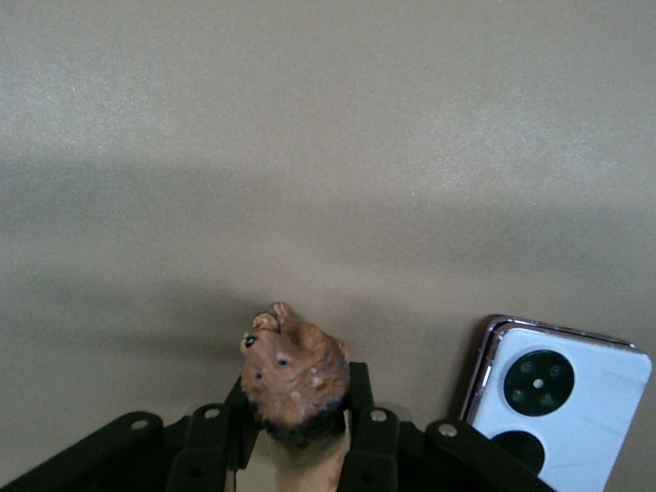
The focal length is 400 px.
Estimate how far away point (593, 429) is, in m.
0.180
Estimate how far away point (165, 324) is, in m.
0.173
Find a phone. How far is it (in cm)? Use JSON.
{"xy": [555, 394], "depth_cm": 17.3}
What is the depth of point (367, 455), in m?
0.094
